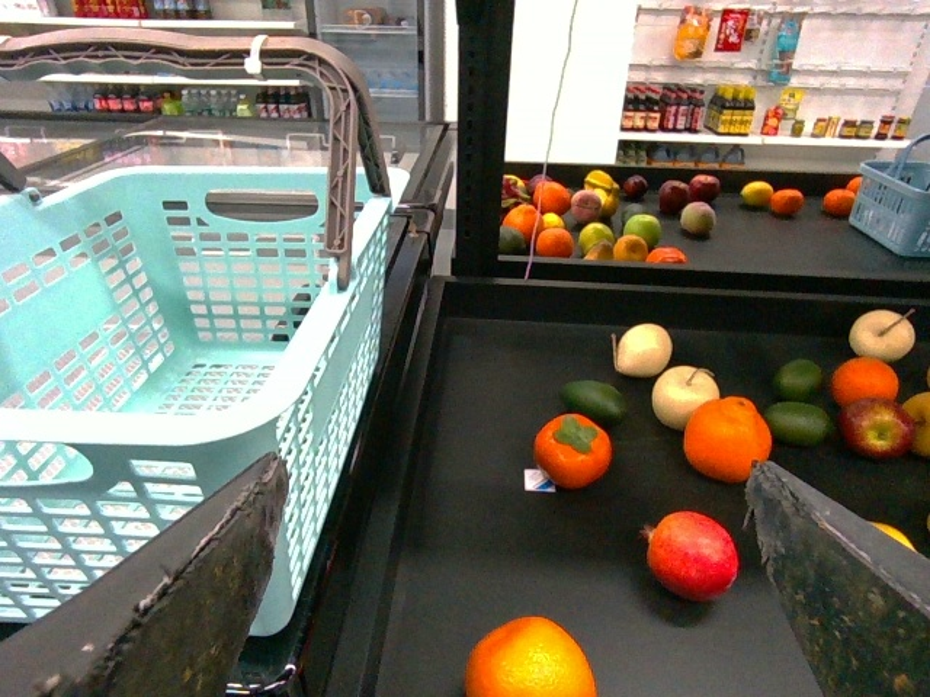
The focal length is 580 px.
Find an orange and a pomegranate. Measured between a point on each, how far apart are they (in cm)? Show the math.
Orange: at (529, 662), depth ≈ 42.7 cm
Pomegranate: at (692, 553), depth ≈ 52.1 cm
Difference in the image plane ≈ 16.5 cm
Depth difference = 52.1 − 42.7 = 9.4 cm
Distance = √(difference in the image plane² + depth difference²) = √(16.5² + 9.4²) = 19.0 cm
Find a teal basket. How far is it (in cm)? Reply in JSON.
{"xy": [173, 363], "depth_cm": 57.1}
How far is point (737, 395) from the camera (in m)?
0.84
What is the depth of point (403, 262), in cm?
82.5
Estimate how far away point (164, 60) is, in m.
0.29
